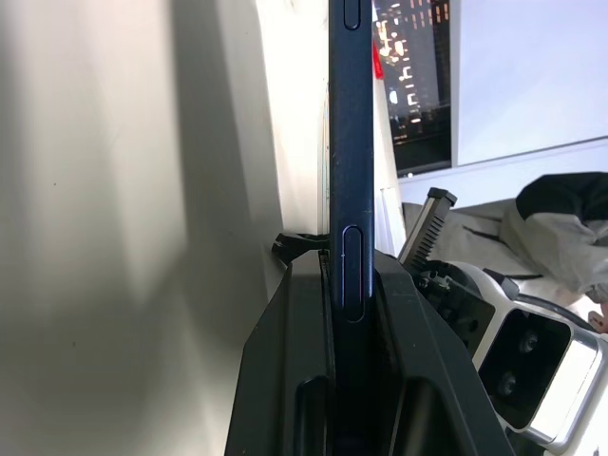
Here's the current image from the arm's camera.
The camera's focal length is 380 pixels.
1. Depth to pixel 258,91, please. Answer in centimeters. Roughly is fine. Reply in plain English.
Roughly 17 centimetres from the viewpoint.
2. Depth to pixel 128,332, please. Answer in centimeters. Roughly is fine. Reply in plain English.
Roughly 8 centimetres from the viewpoint.
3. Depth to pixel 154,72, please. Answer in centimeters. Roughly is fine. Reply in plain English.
Roughly 10 centimetres from the viewpoint.
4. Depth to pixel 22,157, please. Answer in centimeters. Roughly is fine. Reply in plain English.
Roughly 7 centimetres from the viewpoint.
